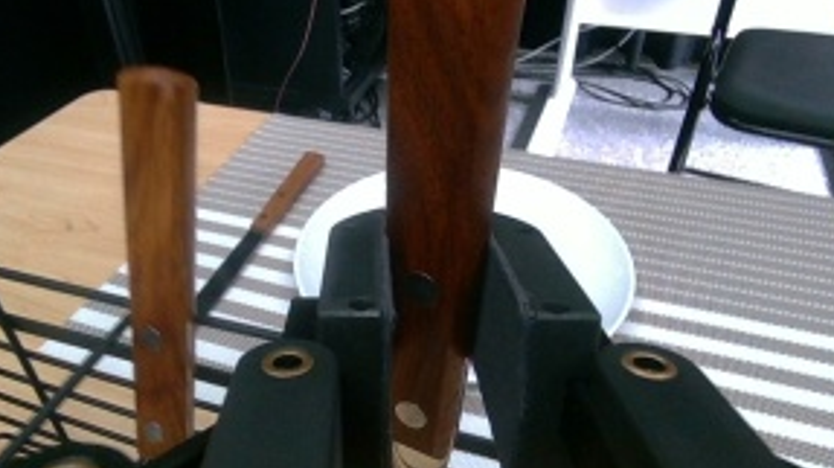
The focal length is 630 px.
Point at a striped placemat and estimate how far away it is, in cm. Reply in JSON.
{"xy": [759, 300], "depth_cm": 36.8}
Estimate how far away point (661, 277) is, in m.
0.387
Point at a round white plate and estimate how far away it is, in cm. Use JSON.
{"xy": [533, 202], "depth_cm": 43.3}
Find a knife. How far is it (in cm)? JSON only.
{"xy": [158, 91], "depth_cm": 12.4}
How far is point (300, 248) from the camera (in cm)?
39.0
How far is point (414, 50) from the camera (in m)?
0.078
